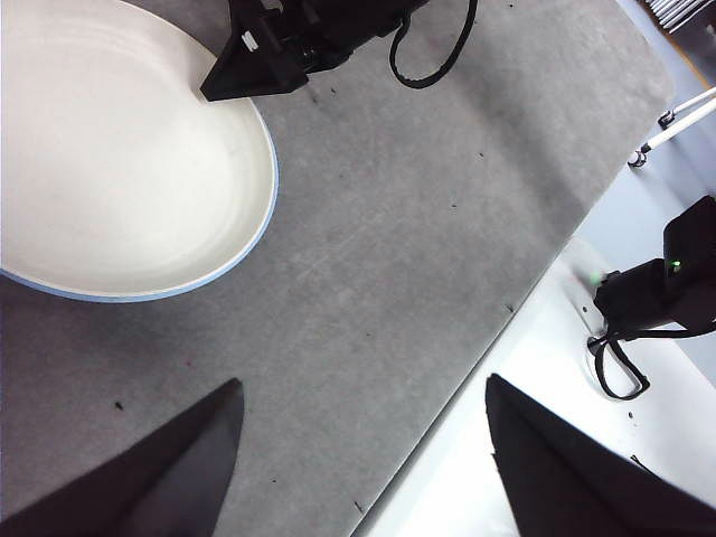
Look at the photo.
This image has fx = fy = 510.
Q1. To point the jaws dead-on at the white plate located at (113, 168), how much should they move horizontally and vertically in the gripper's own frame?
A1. To center the white plate located at (113, 168) on the tool axis, the gripper moves 15.2 cm left and 2.1 cm up.

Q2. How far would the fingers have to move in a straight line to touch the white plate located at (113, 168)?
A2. The white plate located at (113, 168) is 25.3 cm away.

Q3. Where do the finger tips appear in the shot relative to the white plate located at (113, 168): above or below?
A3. The finger tips appear below the white plate located at (113, 168) in the shot.

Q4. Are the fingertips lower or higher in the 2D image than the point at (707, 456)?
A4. The fingertips are higher in the 2D image.

